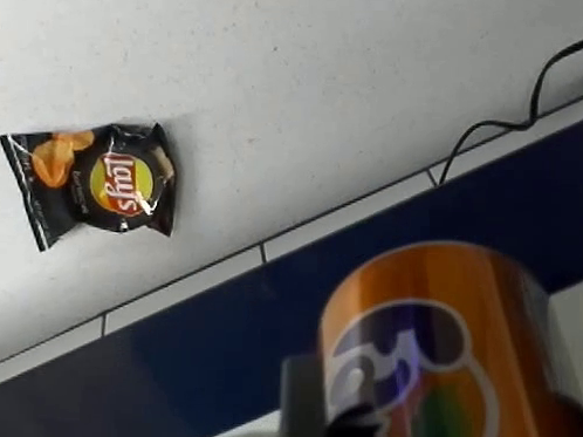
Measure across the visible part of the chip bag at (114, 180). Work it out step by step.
Real span: about 15.6 cm
Edges: (21, 193), (174, 173)
Span in the image = sqrt((174 - 21)^2 + (193 - 173)^2) = 154 px
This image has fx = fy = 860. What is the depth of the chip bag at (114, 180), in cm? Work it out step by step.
Depth = focal length * real span / span in the image = 860 * 15.6 / 154 = 87.1 cm
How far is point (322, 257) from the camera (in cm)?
26.9
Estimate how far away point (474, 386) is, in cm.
15.2
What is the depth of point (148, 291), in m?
0.987
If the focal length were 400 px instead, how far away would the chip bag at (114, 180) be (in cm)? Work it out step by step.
Depth = focal length * real span / span in the image = 400 * 15.6 / 154 = 40.5 cm
